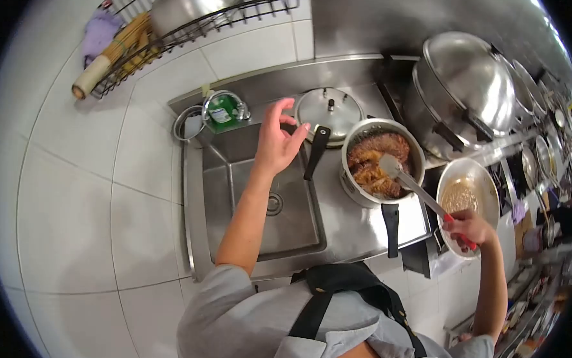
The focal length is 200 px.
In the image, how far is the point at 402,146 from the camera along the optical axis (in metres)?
0.515

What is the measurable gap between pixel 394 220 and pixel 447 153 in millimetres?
429

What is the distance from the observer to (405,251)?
0.840 meters

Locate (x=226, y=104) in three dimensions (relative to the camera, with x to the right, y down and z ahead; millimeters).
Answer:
(-217, -271, 673)

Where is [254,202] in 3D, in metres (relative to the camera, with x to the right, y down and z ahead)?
(-0.055, 0.040, 0.345)

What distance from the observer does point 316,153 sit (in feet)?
2.220

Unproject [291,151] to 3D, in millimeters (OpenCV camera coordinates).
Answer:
(9, -44, 327)

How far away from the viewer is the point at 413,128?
2.045 feet

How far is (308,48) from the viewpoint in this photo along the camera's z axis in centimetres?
58.3

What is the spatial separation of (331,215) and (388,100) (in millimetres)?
532

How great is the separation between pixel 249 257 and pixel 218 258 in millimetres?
63

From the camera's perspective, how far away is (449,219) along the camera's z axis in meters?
0.295

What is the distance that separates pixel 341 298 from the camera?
0.255 meters

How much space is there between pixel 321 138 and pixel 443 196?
0.567 meters

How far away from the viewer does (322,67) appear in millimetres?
734

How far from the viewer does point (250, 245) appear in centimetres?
36.9
